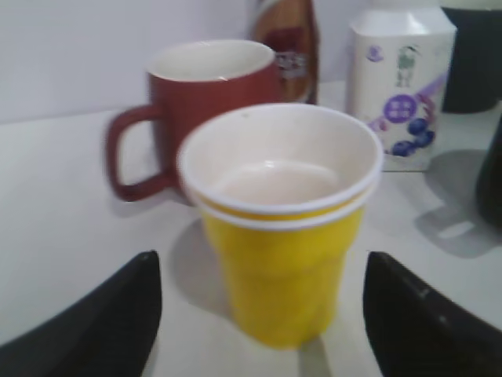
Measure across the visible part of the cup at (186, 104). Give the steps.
Physical size ≈ 12.2 cm
Edges: (106, 172), (259, 43)
Size in the image = √((259 - 106)² + (172 - 43)²) = 200 px
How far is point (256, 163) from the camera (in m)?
0.17
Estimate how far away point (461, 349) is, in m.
0.07
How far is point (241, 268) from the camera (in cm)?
13.4
